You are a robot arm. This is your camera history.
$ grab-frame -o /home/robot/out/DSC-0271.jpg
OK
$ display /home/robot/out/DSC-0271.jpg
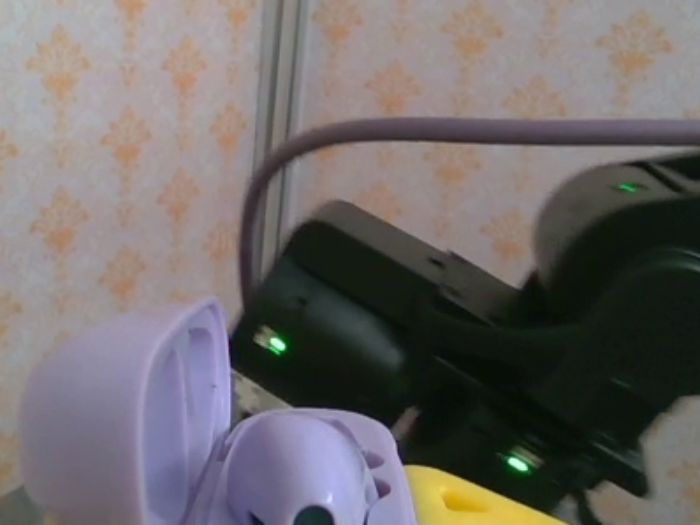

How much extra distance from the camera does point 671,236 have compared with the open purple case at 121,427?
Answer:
13.3 cm
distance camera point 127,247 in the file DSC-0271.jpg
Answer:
61.9 cm
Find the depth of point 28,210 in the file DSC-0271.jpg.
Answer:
51.2 cm
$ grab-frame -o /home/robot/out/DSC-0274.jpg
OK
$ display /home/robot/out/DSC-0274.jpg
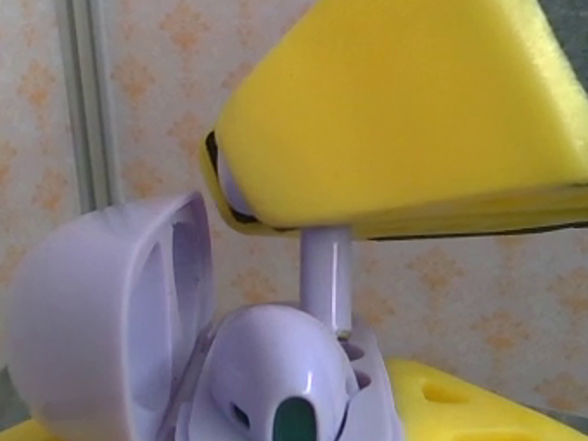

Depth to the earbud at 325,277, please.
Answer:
8.1 cm
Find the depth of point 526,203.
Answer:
7.6 cm
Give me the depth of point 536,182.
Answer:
6.5 cm
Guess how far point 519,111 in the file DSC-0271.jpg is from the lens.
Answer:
64.8 cm
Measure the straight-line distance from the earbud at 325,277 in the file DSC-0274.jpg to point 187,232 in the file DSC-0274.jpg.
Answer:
1.7 cm
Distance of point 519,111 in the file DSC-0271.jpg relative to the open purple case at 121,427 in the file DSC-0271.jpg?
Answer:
63.8 cm
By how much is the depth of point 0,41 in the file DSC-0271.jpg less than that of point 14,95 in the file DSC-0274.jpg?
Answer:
23.5 cm
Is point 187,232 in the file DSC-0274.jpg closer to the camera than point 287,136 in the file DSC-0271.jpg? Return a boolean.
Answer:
True
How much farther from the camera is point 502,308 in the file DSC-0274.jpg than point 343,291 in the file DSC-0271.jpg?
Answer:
50.1 cm
